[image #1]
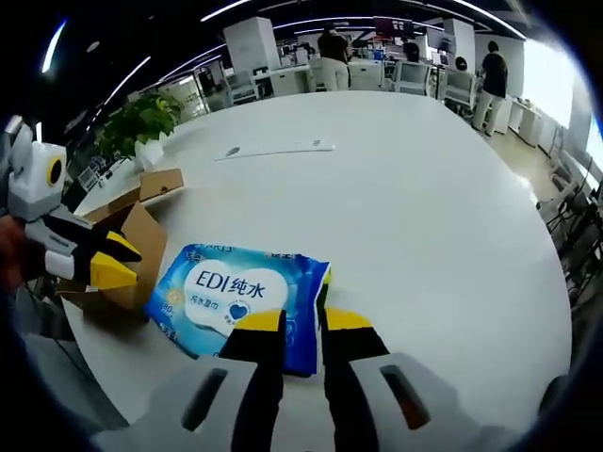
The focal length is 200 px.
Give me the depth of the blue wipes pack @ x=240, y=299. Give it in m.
0.16 meters
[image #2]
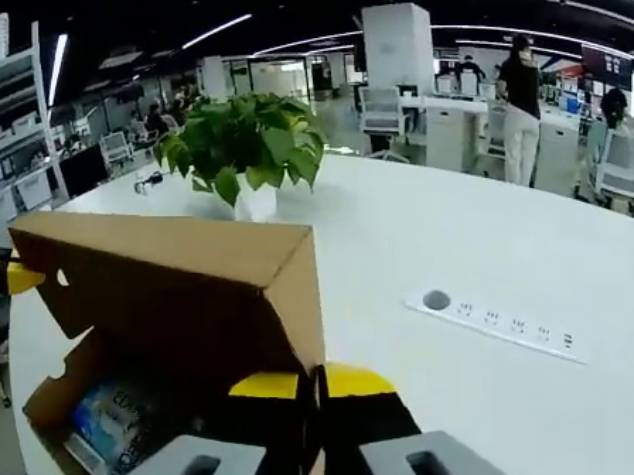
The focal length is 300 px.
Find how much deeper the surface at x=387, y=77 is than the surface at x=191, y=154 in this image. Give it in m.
4.18 meters
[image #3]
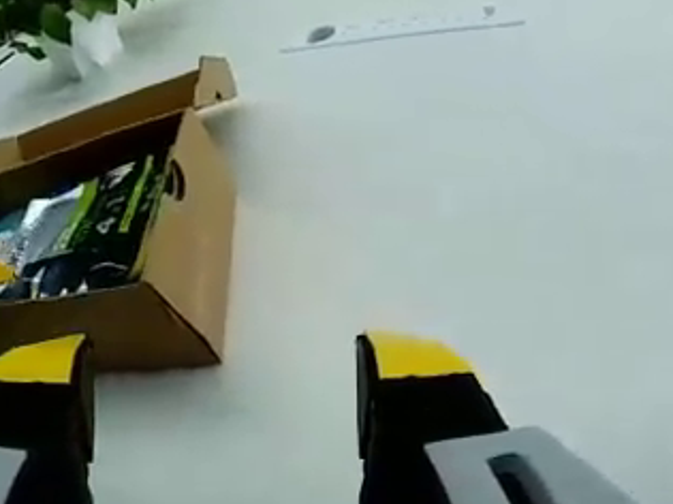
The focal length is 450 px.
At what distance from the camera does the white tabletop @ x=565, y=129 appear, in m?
0.31 meters
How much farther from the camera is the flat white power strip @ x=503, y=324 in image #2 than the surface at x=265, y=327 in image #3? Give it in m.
0.06 meters
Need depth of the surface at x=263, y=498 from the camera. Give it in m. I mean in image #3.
0.21 meters
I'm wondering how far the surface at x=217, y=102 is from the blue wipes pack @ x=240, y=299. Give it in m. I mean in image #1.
5.52 meters
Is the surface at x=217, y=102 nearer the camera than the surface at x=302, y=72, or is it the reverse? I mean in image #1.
the surface at x=302, y=72
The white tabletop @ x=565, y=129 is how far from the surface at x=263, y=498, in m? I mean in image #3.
0.31 meters
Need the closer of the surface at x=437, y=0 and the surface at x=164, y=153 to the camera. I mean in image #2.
the surface at x=164, y=153
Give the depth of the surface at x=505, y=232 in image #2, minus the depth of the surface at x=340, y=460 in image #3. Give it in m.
0.31 meters
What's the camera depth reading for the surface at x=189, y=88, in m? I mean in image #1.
4.20 meters
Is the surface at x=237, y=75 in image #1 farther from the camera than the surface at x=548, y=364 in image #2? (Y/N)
Y
